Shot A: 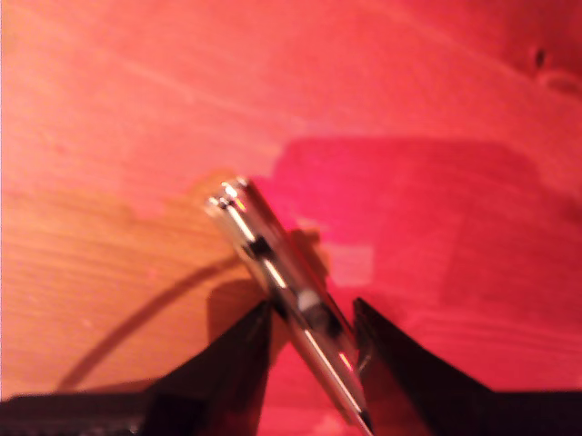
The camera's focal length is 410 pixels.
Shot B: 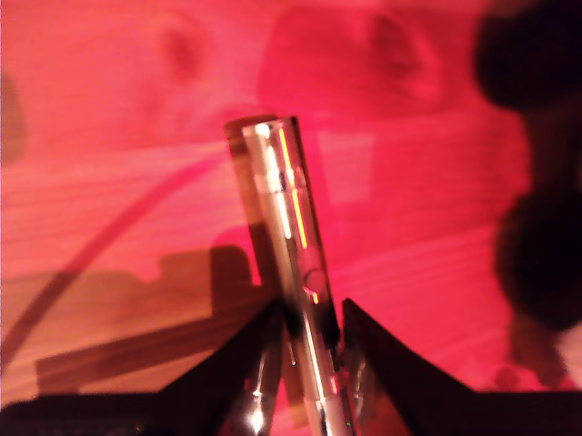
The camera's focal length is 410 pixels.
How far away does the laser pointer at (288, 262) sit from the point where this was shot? 119 millimeters
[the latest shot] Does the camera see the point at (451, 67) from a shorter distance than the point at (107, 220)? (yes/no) No
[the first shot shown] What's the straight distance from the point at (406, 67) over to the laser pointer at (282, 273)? 85 millimeters
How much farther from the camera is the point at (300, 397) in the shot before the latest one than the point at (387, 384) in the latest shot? 74 millimeters
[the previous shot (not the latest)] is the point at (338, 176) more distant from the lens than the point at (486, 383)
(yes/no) No
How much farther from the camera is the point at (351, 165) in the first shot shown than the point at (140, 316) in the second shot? 22 millimeters
